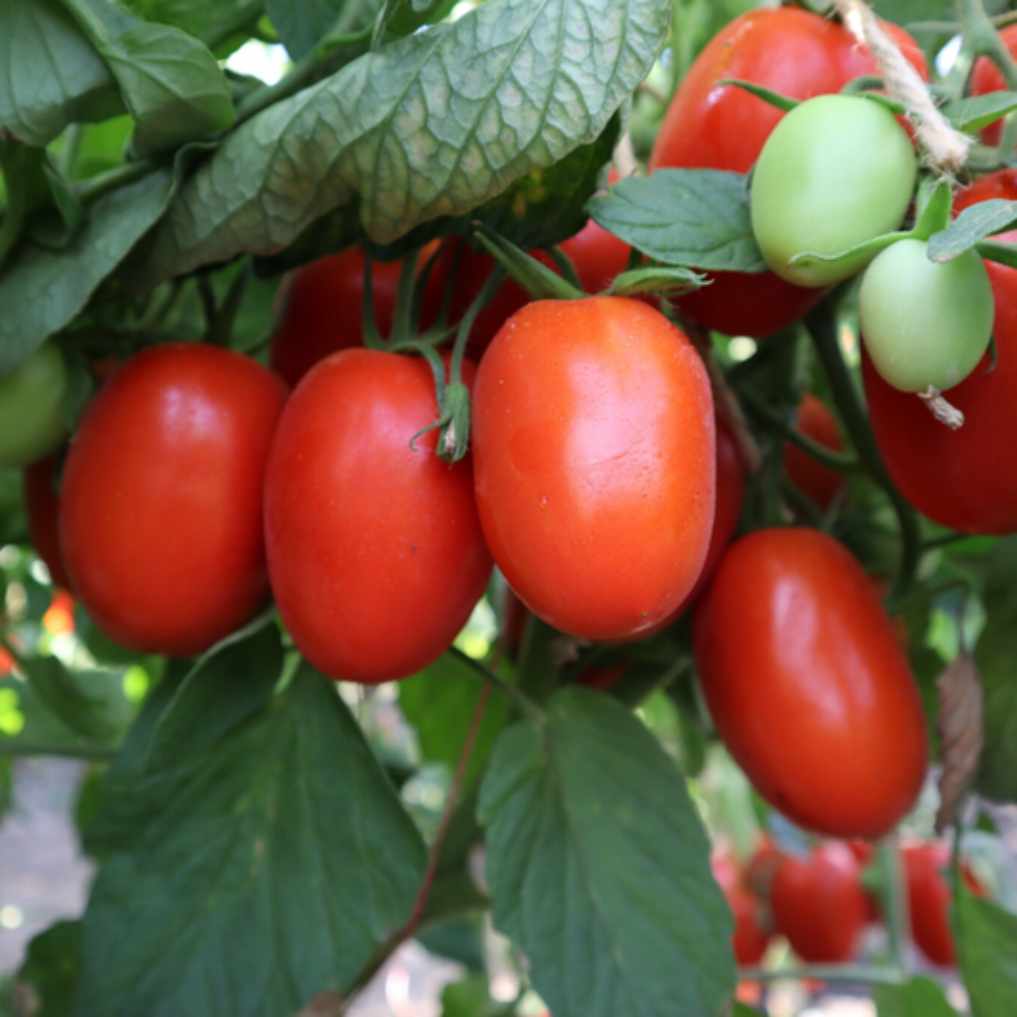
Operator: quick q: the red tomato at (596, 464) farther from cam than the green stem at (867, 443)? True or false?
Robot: False.
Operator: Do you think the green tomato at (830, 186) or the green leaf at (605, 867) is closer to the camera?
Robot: The nearer one is the green tomato.
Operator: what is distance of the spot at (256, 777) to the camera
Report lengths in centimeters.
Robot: It's about 41 centimeters away.
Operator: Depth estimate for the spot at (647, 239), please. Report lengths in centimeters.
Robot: Somewhere near 33 centimeters.
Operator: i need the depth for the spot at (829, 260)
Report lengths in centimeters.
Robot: Its depth is about 30 centimeters.
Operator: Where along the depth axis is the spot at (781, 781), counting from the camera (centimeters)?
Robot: The depth is 39 centimeters.
